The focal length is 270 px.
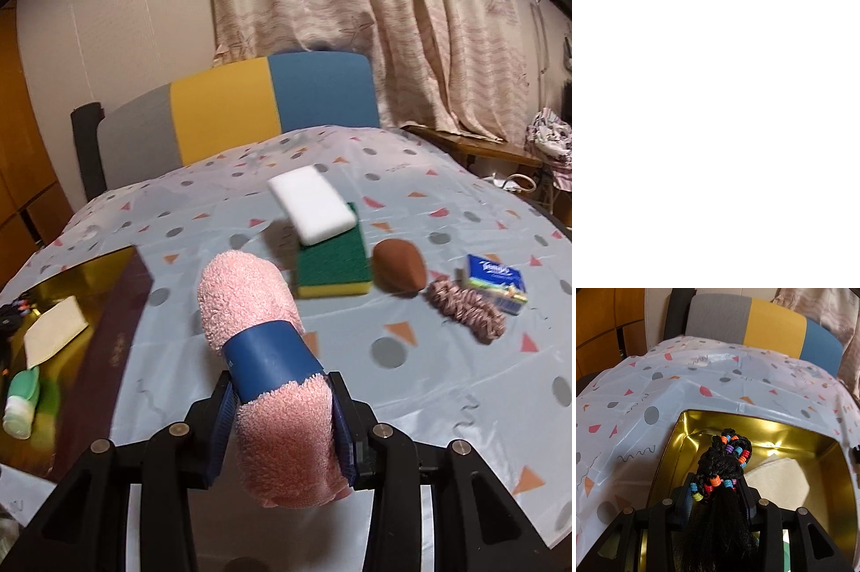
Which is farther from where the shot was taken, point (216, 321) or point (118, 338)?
point (118, 338)

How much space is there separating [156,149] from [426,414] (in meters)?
1.12

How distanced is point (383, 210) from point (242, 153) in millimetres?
603

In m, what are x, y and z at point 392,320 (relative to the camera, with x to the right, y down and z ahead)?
(0.096, 0.030, 0.231)

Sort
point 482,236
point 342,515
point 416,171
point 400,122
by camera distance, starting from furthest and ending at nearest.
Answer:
point 400,122 > point 416,171 > point 482,236 > point 342,515

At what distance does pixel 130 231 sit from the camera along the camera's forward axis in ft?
1.55

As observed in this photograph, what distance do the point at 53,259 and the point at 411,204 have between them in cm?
75.1

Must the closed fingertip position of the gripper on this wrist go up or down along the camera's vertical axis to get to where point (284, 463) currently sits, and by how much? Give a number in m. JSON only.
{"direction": "down", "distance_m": 0.017}

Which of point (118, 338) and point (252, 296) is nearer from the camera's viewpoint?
point (252, 296)

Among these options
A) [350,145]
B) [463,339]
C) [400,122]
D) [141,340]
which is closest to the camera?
[463,339]

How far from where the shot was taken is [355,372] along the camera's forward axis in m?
0.20

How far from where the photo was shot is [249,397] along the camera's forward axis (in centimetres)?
9.8

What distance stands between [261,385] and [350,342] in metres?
0.14

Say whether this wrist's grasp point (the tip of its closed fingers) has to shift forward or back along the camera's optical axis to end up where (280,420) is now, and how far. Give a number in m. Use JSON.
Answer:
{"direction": "back", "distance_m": 0.037}

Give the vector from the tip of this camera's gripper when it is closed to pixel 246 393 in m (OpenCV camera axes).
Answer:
(-0.013, -0.005, -0.027)

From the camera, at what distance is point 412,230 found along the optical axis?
13.30 inches

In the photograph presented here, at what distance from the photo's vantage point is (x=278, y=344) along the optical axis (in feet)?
0.36

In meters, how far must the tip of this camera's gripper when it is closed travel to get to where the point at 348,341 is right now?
0.11

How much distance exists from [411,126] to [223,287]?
117.1 cm

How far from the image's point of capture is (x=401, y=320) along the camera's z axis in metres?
0.23

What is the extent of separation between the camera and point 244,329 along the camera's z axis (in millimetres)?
116

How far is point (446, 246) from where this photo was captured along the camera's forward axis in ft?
0.99

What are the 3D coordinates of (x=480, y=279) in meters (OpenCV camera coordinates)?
(0.194, -0.010, 0.220)

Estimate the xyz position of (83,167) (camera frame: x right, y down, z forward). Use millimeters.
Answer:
(-949, -586, 923)

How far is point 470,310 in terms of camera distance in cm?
20.7

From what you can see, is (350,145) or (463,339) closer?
(463,339)

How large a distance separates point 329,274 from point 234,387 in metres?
0.16
